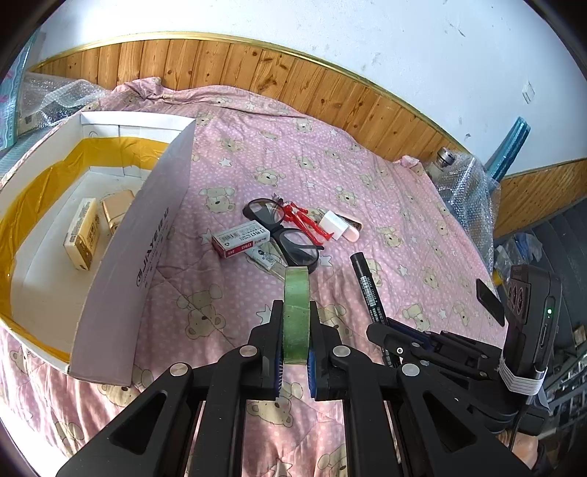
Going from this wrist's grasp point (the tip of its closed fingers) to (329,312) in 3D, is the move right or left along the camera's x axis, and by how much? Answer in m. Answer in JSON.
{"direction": "right", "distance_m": 0.048}

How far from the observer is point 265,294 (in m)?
0.273

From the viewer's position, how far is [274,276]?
291 mm

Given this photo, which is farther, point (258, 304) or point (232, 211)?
point (232, 211)

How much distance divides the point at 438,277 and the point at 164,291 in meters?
0.520

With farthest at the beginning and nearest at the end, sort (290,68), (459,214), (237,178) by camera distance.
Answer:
(459,214) → (290,68) → (237,178)

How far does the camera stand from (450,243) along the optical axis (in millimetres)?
546

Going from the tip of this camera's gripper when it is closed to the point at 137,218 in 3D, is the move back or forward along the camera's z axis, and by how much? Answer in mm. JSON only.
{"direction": "forward", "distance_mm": 24}

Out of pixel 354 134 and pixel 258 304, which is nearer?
pixel 258 304

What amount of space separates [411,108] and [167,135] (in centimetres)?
72.1

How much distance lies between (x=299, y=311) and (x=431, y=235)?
584 millimetres

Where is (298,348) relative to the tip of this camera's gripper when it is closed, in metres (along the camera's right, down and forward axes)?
(0.002, 0.004, -0.048)

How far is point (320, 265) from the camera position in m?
0.331

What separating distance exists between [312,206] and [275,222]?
0.111 metres

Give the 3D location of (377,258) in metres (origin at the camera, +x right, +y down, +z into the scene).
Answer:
(0.153, 0.017, 0.391)

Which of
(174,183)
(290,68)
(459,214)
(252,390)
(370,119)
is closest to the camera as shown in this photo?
(252,390)

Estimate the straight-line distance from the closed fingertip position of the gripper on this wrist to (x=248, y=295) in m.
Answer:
0.147

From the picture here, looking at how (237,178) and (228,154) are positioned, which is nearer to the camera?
(237,178)

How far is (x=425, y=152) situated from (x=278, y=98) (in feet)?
1.884

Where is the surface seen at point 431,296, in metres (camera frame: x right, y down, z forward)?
(0.278, 0.096, 0.384)

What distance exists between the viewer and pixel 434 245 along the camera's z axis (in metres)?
0.508

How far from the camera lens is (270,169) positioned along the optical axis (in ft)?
1.441

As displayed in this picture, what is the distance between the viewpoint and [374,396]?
0.182ft

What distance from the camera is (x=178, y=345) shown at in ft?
0.655

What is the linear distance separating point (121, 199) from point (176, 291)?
13.9cm

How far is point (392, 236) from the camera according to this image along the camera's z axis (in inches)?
17.82

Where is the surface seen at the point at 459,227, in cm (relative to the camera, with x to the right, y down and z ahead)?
(53.1, -6.9, 57.8)
